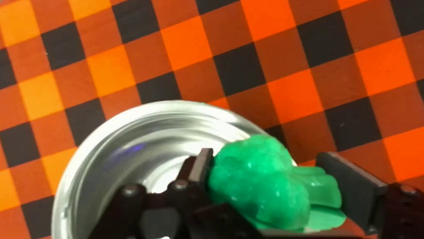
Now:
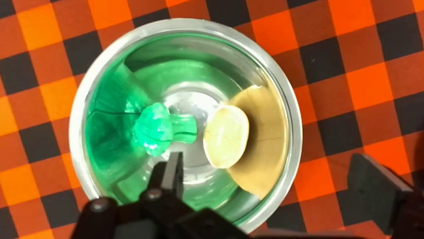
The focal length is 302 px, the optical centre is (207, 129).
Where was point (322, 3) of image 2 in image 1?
[348, 60]
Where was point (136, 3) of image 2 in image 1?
[140, 67]
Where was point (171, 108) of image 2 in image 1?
hidden
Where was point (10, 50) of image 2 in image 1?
[12, 120]
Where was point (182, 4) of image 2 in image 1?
[189, 67]
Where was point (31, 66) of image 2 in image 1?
[33, 137]
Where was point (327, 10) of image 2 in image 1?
[355, 68]
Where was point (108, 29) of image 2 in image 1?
[111, 96]
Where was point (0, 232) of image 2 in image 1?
out of view
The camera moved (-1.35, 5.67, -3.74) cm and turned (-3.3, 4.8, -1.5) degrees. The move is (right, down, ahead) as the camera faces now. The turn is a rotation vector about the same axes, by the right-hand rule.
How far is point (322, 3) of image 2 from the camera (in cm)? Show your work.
Match in image 1: (348, 60)
Lens distortion: small
Corrected for the turn = (348, 60) rotated by (3.3, -4.8, 1.5) degrees = (322, 48)
Parallax in y = 48 - 3 = 45 px
Pixels from centre = 48 - 129 = -81 px
Depth = (focal length × move down - pixels from centre × move ahead) / parallax = (302 × 5.67 - (-81) × (-3.74)) / 45 = (1712.34 - 302.94) / 45 = 1409.4 / 45 = 31.3 cm
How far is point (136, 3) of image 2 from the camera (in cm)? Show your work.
Match in image 1: (140, 67)
Lens distortion: small
Corrected for the turn = (140, 67) rotated by (3.3, -4.8, 1.5) degrees = (114, 45)
Parallax in y = 45 - 3 = 42 px
Pixels from centre = 45 - 129 = -84 px
Depth = (focal length × move down - pixels from centre × move ahead) / parallax = (302 × 5.67 - (-84) × (-3.74)) / 42 = (1712.34 - 314.16) / 42 = 1398.18 / 42 = 33.3 cm
